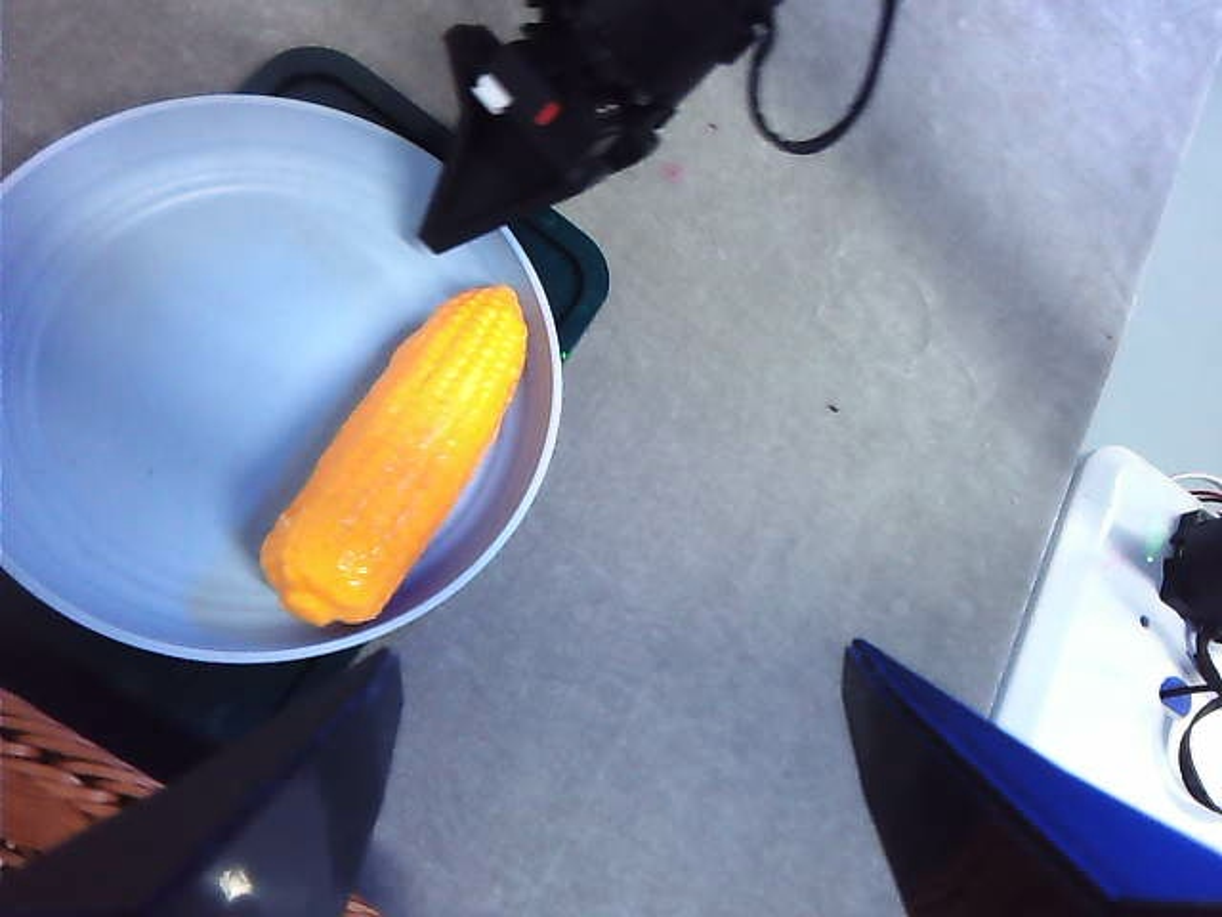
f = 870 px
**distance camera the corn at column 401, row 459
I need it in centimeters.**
Approx. 29.0 cm

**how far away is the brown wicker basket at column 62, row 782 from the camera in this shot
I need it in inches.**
Approx. 9.0 in

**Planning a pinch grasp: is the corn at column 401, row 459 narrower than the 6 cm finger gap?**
Yes

